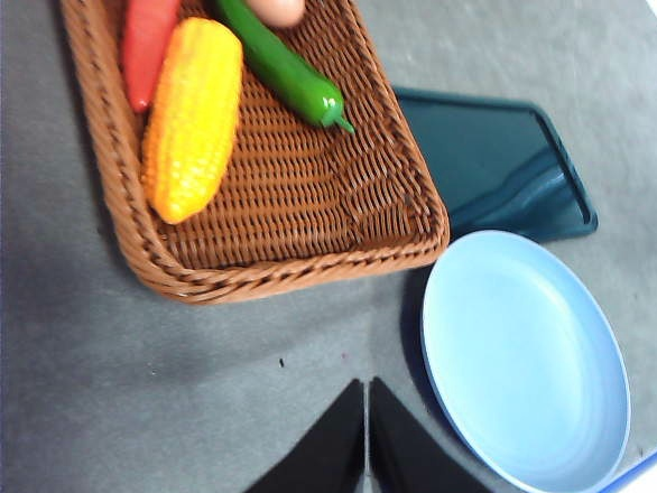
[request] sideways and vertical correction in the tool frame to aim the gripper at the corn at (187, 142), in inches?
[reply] 3.8 inches to the left / 1.5 inches up
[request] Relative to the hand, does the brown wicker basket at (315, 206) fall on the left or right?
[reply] left
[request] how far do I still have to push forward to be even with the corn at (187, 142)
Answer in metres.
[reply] about 0.171 metres
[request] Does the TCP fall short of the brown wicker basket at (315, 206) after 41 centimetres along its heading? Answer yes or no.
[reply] no
